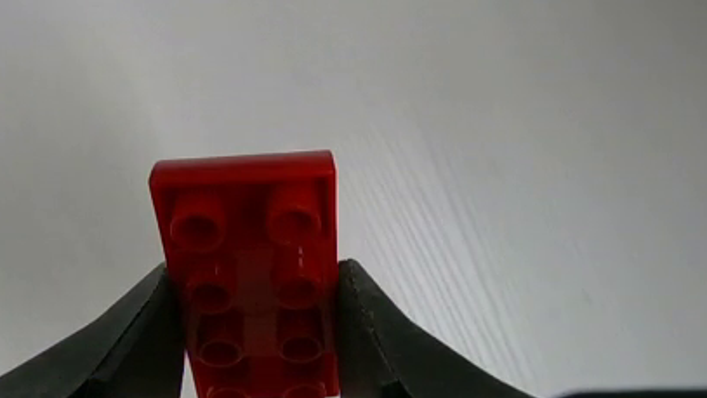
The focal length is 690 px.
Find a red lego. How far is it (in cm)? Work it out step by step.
Pixel: (251, 219)
Edge pixels: (177, 287), (336, 278)
Size in pixels = √((336 − 177)² + (287 − 278)²) = 159 px
Actual size ≈ 3.1 cm
Depth = focal length × actual size / size in pixels = 690 × 3.1 / 159 = 13.5 cm
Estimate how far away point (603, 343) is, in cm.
36.6
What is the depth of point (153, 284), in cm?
12.8
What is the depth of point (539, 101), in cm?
37.2
